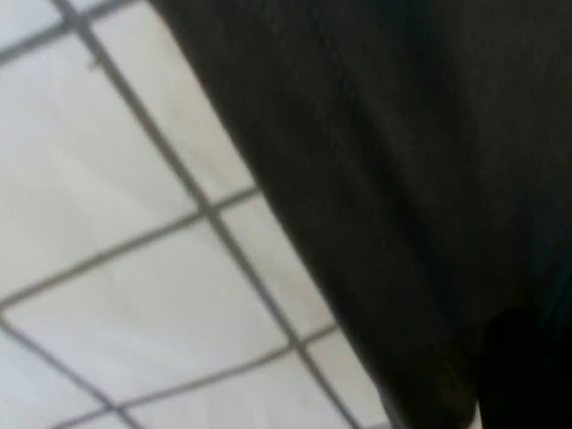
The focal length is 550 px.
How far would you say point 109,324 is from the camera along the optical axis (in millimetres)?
123

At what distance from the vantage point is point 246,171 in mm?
104

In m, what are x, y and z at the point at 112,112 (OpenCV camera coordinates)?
(-0.029, -0.017, 0.098)

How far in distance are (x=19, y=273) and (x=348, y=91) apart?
74mm

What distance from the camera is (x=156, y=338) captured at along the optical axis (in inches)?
4.95

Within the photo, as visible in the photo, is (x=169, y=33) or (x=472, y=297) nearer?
(x=169, y=33)

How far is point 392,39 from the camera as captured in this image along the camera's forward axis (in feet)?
0.31

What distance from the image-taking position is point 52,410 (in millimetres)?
136

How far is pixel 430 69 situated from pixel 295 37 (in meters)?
0.02

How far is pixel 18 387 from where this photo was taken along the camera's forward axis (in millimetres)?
132

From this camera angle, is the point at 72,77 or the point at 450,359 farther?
the point at 450,359

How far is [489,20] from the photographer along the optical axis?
0.09 m

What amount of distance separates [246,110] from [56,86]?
0.03 metres

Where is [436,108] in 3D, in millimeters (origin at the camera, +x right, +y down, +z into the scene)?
(27, -19, 100)

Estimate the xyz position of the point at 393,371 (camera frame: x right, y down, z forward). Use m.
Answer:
(0.023, 0.034, 0.120)

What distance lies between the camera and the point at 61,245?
0.11 meters

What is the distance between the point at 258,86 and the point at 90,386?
8.2cm

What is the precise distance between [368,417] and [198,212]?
74 mm

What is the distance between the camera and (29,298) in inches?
4.66

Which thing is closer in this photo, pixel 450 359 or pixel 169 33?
pixel 169 33
